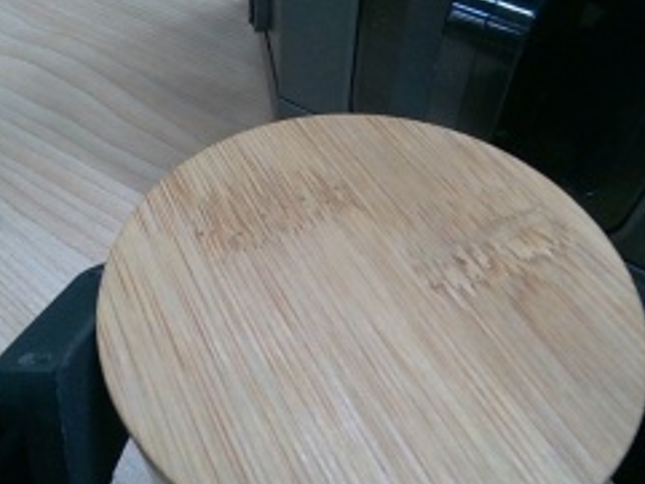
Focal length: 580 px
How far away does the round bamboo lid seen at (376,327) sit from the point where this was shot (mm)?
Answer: 59 mm
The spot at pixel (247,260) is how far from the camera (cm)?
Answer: 6.4 cm
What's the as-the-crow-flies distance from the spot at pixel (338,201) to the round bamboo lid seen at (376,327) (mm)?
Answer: 18 mm
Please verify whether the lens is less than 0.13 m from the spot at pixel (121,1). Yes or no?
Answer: No
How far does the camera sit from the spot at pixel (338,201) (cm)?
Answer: 7.0 cm
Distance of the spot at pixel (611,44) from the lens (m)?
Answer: 0.114 m
